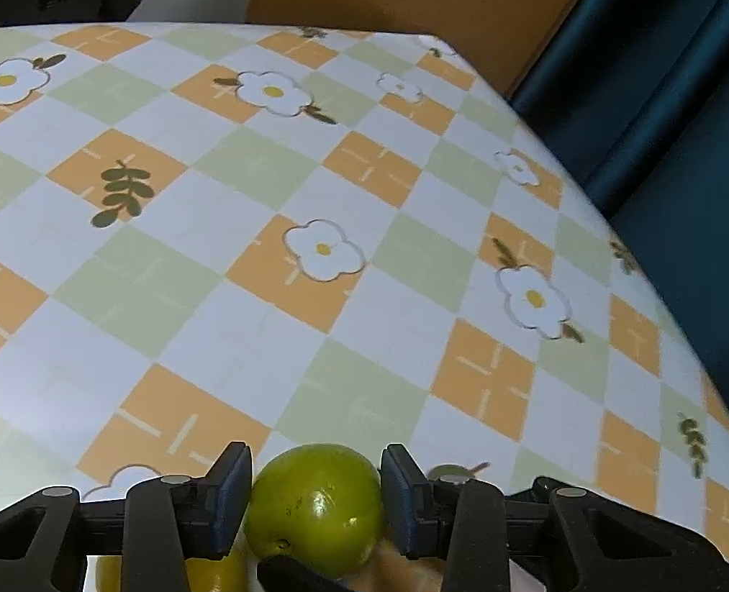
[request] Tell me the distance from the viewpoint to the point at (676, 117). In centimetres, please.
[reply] Maybe 44.6 centimetres.
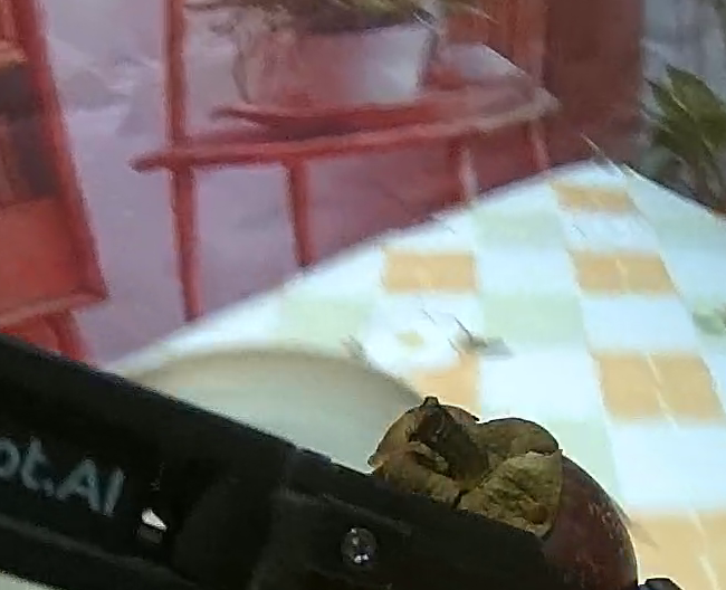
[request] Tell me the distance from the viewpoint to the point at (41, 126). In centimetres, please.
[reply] Maybe 79.5 centimetres.
